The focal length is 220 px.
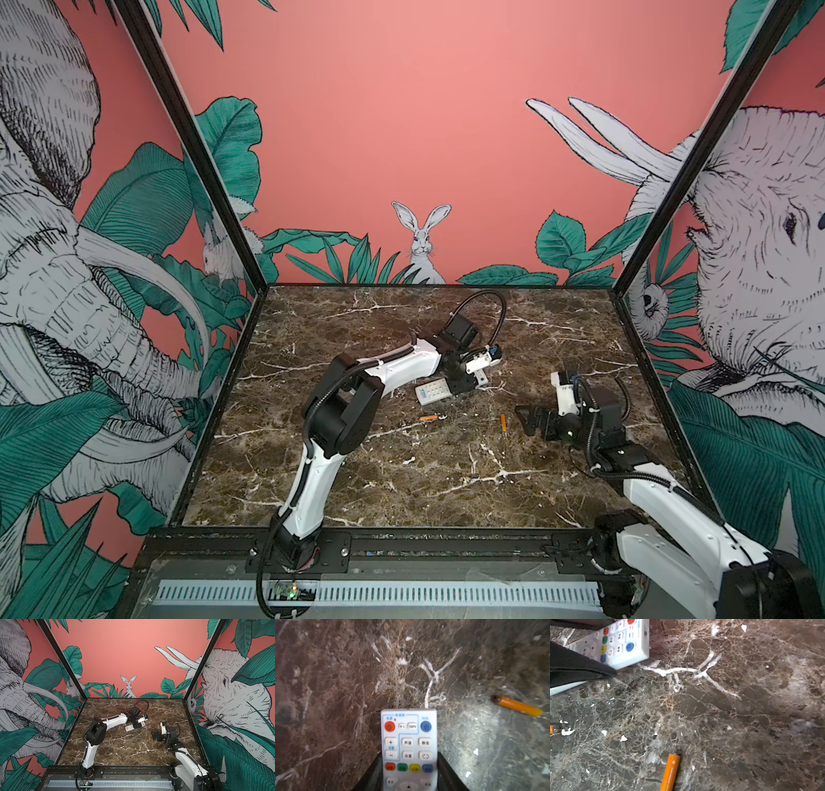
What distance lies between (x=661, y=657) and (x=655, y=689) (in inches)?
1.45

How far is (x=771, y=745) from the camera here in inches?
6.97

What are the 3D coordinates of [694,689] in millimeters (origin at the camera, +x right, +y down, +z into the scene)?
(7, -15, 218)

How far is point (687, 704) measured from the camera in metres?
0.22

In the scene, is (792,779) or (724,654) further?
(724,654)

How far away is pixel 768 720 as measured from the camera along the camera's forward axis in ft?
0.60

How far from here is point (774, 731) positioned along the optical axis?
0.18 meters

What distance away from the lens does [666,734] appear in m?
0.21

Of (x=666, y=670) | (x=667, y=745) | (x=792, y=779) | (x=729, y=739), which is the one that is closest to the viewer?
(x=792, y=779)

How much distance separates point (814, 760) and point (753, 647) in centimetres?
10.3

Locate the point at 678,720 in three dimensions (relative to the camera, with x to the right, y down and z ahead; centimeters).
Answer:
(-0.9, 1.3, 21.5)

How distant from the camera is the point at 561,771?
0.25 meters

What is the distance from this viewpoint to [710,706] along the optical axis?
0.21 meters

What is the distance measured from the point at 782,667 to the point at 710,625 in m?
0.09

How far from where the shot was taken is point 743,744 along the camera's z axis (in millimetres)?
185

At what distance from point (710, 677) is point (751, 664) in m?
0.04

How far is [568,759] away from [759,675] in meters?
0.22

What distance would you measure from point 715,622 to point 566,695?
212 millimetres

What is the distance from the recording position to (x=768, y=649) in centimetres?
20.1

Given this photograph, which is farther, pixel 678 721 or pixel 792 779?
pixel 678 721

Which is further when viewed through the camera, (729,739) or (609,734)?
(609,734)

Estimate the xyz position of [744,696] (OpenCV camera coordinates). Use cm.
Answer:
(5.1, -0.8, 19.7)

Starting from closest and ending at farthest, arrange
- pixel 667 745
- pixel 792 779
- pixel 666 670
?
pixel 792 779
pixel 667 745
pixel 666 670
